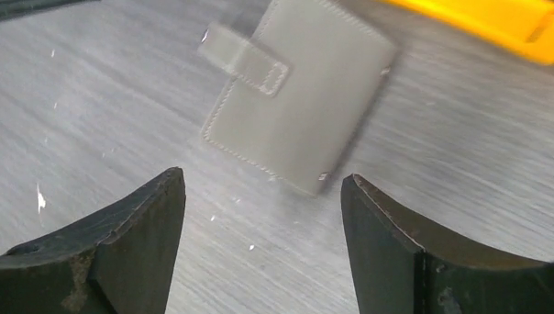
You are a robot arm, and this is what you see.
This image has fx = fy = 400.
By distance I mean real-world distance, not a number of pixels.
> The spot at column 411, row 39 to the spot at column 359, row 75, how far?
around 4.1 centimeters
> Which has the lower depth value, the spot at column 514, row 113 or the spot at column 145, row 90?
the spot at column 514, row 113
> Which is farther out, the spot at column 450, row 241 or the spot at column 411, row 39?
the spot at column 411, row 39
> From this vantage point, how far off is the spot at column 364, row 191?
around 12.1 centimeters
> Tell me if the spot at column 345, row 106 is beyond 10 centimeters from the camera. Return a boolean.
true
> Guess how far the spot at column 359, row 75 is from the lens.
around 23.0 centimeters
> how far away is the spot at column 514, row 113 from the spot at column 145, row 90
around 24.7 centimeters
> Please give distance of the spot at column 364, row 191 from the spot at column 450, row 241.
around 3.8 centimeters
